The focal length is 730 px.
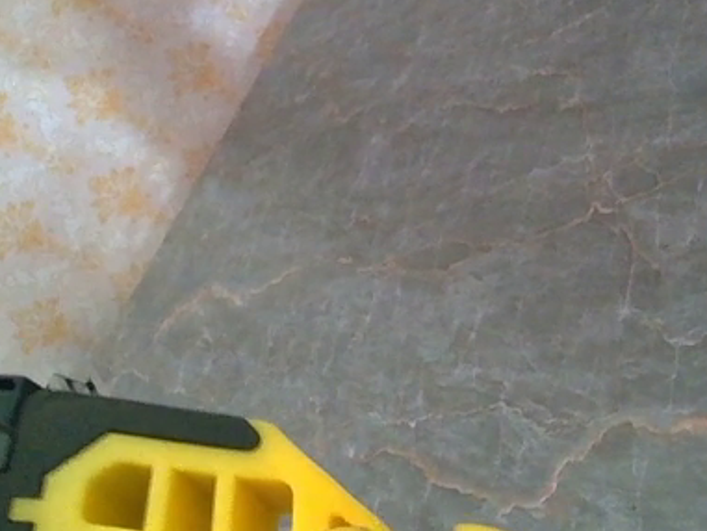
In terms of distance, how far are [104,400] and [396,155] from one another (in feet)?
1.06

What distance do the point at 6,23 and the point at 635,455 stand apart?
620 millimetres

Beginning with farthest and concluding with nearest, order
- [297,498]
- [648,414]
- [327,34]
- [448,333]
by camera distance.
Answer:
[327,34], [448,333], [648,414], [297,498]

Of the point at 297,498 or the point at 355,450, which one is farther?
the point at 355,450

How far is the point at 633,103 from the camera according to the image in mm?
307

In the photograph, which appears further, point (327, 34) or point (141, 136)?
point (141, 136)

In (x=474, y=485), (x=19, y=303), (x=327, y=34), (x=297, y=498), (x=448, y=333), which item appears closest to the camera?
(x=297, y=498)

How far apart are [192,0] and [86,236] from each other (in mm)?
245

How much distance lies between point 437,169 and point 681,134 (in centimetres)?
14.4

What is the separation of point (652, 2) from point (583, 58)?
0.126 ft

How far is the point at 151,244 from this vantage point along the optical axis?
73.9cm

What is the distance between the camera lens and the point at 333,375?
382mm

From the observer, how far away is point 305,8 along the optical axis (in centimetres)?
66.3

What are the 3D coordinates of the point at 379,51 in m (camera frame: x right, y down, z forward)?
(0.019, -0.150, 0.513)

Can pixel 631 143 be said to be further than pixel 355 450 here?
No

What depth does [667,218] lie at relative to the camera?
26.6 centimetres

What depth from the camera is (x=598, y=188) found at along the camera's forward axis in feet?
0.98

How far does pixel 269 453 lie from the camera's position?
0.13 metres

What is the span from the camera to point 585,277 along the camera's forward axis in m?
0.28

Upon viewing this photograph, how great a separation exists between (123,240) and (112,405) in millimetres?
625

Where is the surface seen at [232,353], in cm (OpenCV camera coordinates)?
(-7.7, 5.7, 47.4)

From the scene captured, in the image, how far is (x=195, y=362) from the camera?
0.51 metres

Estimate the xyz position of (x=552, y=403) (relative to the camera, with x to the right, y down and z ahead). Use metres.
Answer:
(0.075, 0.053, 0.269)
